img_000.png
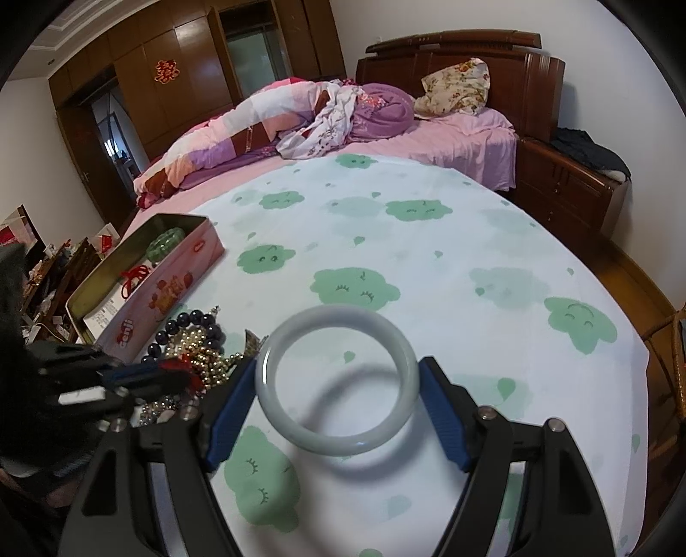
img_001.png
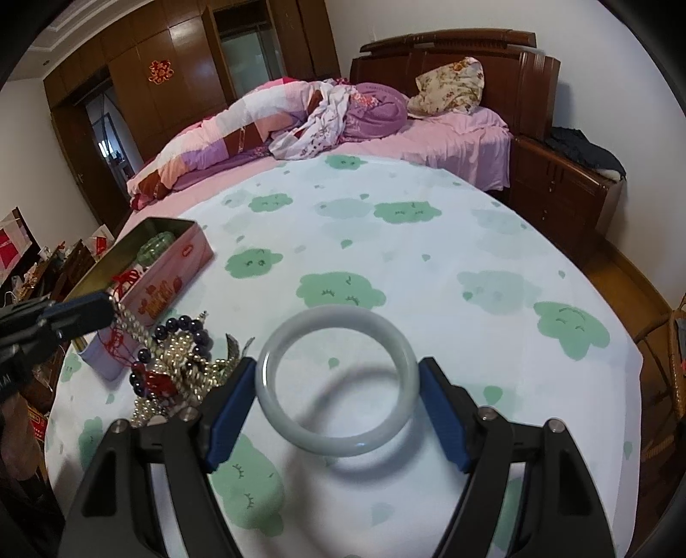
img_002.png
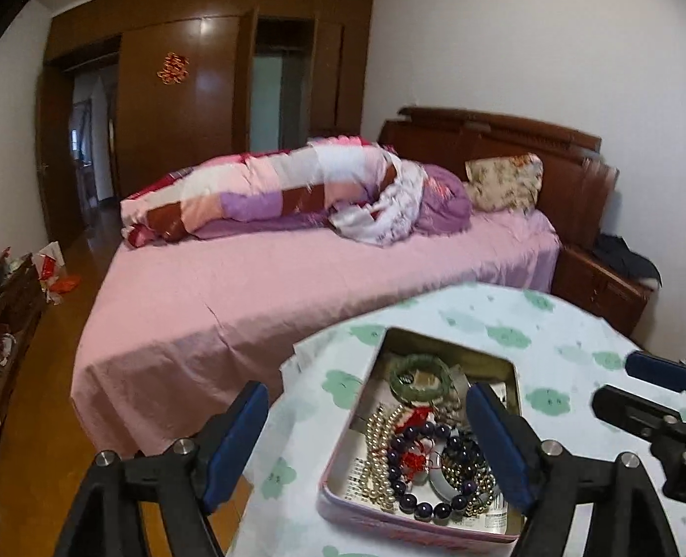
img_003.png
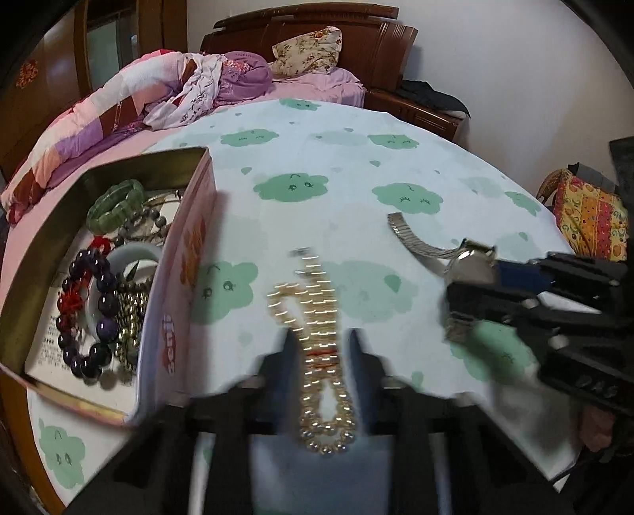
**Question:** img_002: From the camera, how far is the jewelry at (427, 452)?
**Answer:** Roughly 0.21 m from the viewpoint.

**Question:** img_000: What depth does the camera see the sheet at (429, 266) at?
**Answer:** The sheet at (429, 266) sits about 0.20 m away.

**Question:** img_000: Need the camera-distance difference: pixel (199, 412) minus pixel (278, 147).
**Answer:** Just about -0.88 m.

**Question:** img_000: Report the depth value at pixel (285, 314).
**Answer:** 0.20 m or so.

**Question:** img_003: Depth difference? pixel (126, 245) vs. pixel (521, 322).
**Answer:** About 0.04 m further away.

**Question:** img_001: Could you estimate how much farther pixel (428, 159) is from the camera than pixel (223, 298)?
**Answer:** 0.58 m.

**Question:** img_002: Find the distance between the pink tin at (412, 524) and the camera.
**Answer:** Maybe 0.13 m.

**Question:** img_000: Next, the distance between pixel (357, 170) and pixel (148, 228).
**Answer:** 0.32 m

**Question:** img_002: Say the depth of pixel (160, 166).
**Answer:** Maybe 2.36 m.

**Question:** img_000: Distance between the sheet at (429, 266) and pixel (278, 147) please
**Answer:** Just about 0.99 m.

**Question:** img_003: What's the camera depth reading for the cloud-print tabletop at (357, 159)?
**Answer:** Roughly 0.23 m from the viewpoint.

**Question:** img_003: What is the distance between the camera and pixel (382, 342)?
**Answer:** 0.13 m.

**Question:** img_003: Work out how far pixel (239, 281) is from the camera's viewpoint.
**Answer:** About 0.14 m from the camera.

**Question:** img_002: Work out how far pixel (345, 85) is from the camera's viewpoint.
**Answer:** Maybe 2.82 m.

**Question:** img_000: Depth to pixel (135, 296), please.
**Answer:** It's about 0.19 m away.

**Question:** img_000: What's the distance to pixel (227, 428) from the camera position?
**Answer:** 0.07 m from the camera.

